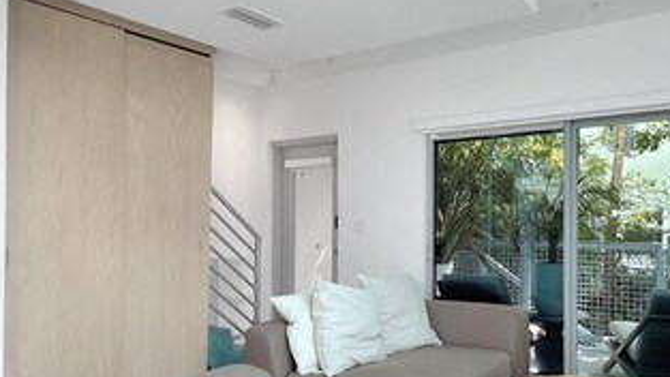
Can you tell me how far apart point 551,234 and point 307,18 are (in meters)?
2.26

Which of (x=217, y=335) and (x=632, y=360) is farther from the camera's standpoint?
(x=217, y=335)

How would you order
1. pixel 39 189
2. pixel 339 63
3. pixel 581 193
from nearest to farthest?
pixel 39 189 → pixel 581 193 → pixel 339 63

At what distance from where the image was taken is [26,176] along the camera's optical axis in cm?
323

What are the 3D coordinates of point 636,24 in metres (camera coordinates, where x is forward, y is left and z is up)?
(3.81, -1.99, 1.06)

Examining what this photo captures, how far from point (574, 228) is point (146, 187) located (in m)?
2.92

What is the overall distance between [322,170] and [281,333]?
2667 mm

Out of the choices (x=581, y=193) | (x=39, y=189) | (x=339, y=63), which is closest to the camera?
(x=39, y=189)

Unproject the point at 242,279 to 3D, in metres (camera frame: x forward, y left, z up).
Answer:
(5.20, 0.82, -0.84)

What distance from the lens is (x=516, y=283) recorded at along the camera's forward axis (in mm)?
4234

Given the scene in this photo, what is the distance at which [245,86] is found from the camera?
5.73 meters

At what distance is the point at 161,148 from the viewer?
388 centimetres

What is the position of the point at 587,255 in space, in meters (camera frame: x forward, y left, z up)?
(3.91, -1.79, -0.48)

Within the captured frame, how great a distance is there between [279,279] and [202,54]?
236 centimetres

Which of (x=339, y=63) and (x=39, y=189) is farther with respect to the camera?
(x=339, y=63)

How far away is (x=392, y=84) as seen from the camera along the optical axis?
16.3 feet

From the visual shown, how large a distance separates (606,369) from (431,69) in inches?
104

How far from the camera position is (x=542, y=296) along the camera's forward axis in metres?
4.10

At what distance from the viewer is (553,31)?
411 centimetres

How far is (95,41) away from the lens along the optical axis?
3590mm

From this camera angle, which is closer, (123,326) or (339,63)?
(123,326)

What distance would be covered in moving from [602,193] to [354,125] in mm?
2181

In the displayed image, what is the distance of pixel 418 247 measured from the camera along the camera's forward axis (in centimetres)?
467
